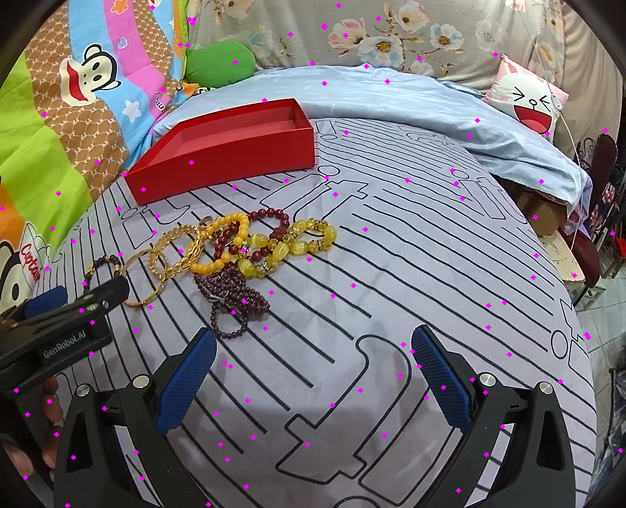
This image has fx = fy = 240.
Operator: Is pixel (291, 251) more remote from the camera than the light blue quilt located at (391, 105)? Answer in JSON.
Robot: {"value": false}
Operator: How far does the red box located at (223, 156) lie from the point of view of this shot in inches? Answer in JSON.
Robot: {"value_in": 9.3}
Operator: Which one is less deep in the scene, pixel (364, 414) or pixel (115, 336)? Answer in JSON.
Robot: {"value": "pixel (364, 414)"}
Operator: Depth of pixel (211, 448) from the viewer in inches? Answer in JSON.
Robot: {"value_in": 3.7}
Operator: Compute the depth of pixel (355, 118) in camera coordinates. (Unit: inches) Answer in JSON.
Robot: {"value_in": 16.4}
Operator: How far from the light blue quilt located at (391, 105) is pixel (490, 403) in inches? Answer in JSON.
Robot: {"value_in": 20.9}
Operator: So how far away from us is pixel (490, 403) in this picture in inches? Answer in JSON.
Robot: {"value_in": 2.0}
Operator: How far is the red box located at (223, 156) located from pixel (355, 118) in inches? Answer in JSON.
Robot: {"value_in": 12.1}
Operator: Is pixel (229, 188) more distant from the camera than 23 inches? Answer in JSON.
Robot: {"value": false}
